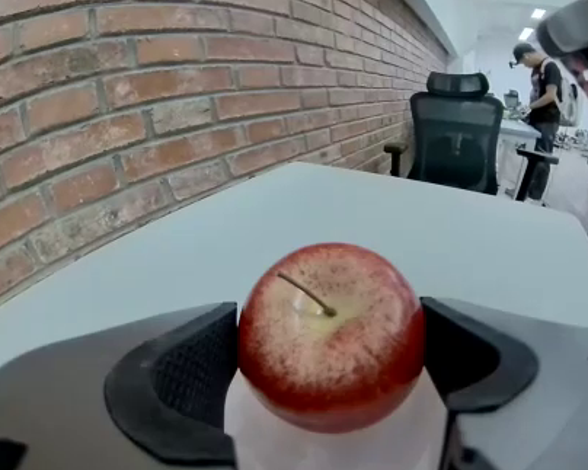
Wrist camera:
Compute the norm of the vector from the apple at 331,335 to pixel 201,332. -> 48 mm.
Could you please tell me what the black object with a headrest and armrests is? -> It is an office chair with a mesh back.
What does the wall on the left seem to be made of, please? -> Reddish bricks and mortar
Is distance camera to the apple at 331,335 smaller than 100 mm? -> Yes.
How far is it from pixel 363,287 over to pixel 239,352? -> 61 mm.
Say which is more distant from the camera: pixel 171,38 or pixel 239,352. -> Pixel 171,38.
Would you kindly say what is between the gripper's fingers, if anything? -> A red apple
